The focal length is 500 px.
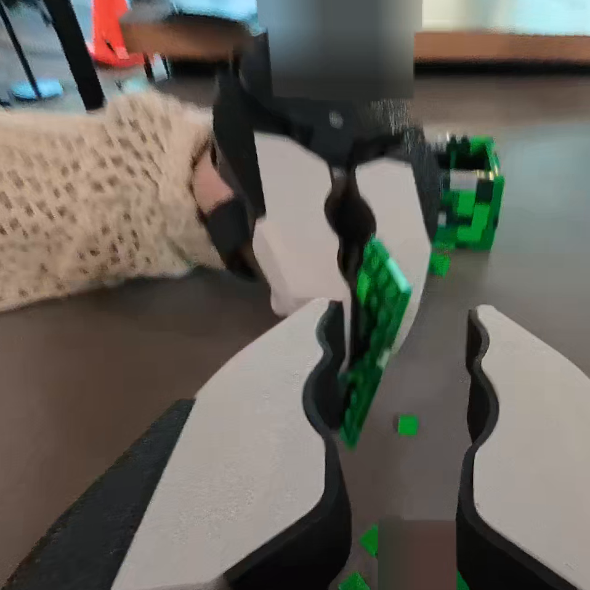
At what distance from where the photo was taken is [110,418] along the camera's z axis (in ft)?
0.776

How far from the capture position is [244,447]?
3.29 inches

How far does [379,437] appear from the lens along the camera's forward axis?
20.8 cm

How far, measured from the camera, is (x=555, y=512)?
62 millimetres

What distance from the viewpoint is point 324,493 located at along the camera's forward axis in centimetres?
7.2

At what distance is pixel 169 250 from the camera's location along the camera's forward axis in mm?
311

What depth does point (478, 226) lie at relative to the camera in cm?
30.4

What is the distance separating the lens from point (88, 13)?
4039 millimetres
